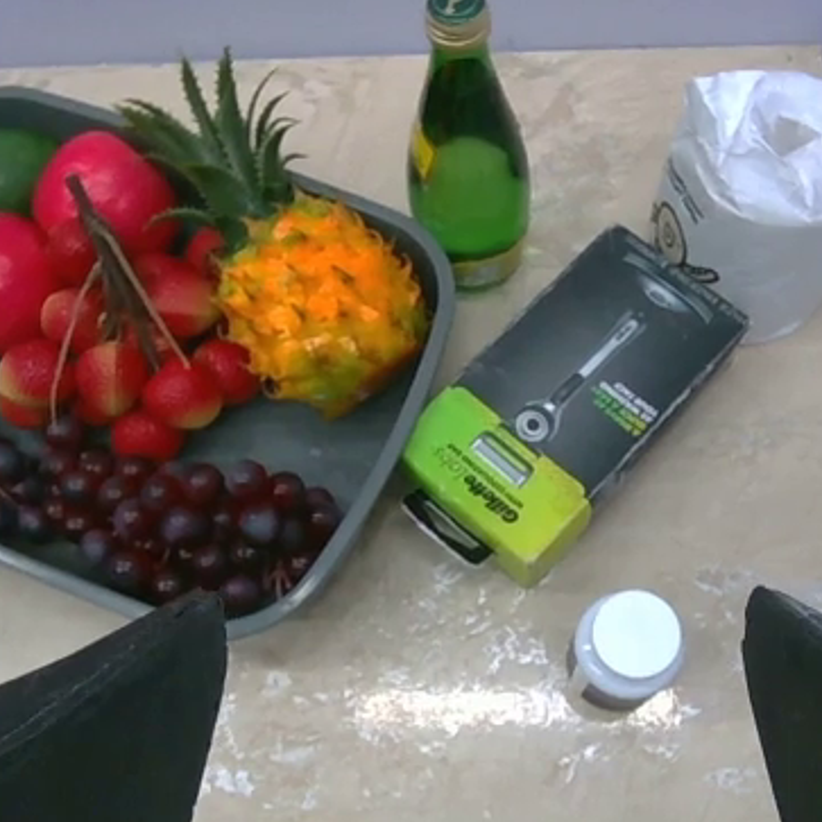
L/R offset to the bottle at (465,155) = left by 1.2 centimetres
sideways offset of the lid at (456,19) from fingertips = left by 1.4 centimetres
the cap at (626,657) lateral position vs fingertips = right by 5.9 centimetres
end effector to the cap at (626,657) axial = 11.3 centimetres
